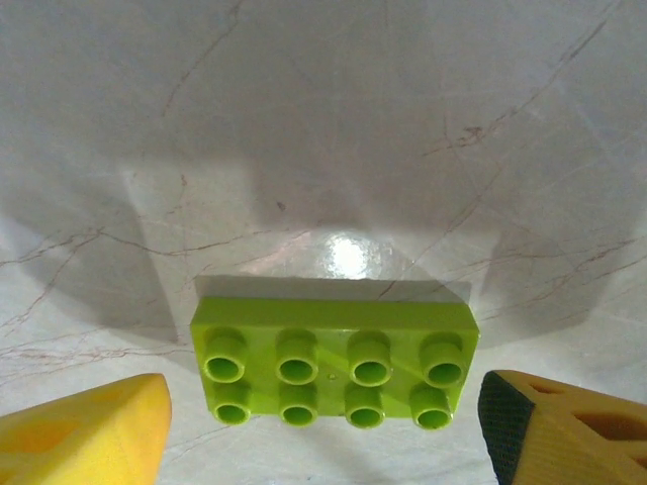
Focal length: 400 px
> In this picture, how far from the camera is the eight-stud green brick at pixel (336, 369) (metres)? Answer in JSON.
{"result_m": 0.092}
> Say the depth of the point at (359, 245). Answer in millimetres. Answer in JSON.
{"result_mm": 85}
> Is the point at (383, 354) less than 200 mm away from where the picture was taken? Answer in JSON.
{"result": true}
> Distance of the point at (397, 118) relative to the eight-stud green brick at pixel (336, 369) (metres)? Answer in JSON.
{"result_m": 0.057}
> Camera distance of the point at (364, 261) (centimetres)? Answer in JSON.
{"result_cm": 8.7}
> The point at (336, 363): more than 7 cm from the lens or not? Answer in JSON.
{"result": true}
